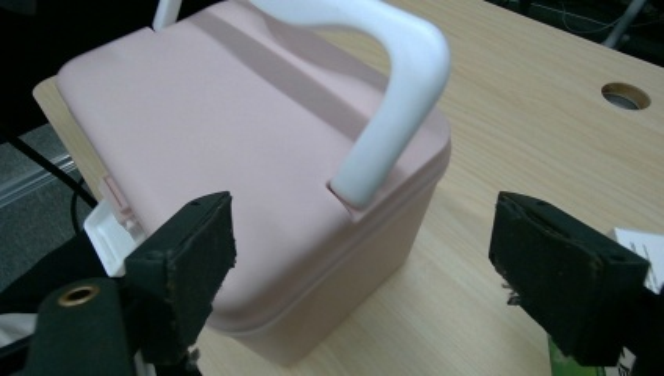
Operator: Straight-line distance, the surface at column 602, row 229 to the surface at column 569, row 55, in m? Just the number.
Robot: 0.268
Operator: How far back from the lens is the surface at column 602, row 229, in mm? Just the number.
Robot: 299
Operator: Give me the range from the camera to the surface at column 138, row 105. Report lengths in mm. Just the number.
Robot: 186
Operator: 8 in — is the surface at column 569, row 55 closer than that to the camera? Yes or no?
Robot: no
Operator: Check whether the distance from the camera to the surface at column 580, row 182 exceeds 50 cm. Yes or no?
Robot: no
